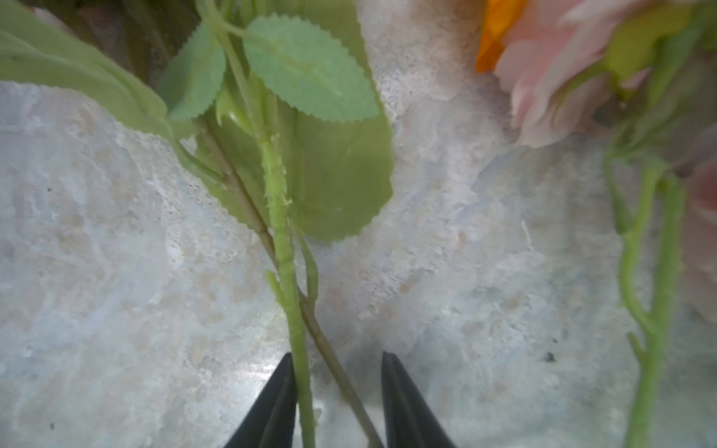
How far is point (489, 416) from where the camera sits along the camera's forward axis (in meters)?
0.098

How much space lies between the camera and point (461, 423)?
9.9cm

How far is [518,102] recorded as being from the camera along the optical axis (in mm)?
77

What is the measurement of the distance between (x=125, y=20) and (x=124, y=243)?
8.6cm

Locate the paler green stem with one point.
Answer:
[279,218]

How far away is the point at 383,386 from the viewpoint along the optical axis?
0.089 m

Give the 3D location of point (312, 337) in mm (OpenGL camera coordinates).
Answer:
(-11, -43, -102)

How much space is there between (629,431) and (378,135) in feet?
0.458

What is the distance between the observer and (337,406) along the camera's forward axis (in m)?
0.103

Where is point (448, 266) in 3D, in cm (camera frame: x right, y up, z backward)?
(4.2, -1.6, -9.6)

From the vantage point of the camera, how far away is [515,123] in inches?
3.22

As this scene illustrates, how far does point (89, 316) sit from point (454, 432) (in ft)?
0.531

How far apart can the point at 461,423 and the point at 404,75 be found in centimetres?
12.8

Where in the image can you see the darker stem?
(320, 334)

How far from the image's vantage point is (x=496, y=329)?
96 millimetres

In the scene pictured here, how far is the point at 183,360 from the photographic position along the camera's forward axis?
0.108m
